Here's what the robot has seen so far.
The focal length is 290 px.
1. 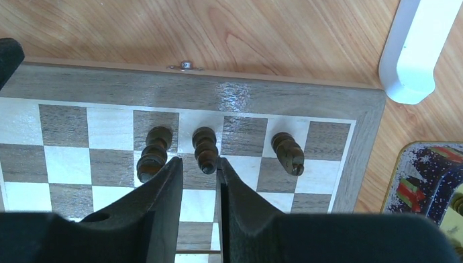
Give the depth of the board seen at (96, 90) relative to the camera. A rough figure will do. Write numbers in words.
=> seven inches
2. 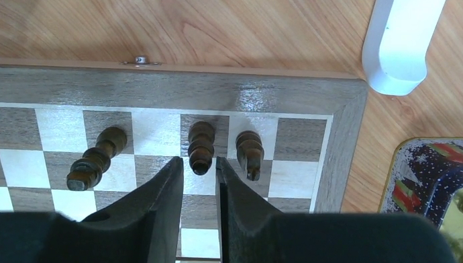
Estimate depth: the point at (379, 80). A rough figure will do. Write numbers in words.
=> seven inches
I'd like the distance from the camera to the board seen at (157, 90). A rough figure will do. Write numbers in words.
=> seven inches
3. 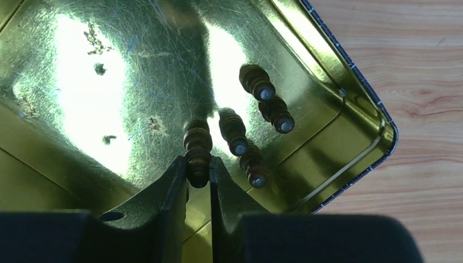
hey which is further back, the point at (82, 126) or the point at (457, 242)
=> the point at (457, 242)
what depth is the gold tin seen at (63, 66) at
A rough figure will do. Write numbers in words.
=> six inches
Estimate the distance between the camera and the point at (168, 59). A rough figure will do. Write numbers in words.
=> six inches
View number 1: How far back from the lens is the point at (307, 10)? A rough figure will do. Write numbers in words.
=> eight inches
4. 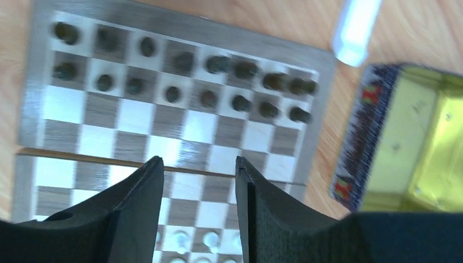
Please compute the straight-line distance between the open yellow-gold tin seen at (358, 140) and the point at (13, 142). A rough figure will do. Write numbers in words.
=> fourteen inches
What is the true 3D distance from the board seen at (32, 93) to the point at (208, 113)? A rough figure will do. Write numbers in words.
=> six inches
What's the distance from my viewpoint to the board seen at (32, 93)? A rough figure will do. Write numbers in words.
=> nine inches
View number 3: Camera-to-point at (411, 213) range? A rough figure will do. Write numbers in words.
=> nine inches
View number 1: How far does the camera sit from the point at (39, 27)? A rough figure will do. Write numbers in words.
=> seven inches
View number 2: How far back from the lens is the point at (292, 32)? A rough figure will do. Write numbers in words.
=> seven inches
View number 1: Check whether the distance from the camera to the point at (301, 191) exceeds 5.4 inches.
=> yep
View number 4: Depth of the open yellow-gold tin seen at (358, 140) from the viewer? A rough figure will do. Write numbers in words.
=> thirteen inches
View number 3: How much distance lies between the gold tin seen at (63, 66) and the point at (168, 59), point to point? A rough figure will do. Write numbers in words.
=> two inches
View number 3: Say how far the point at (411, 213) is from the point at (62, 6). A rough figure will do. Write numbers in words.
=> eleven inches
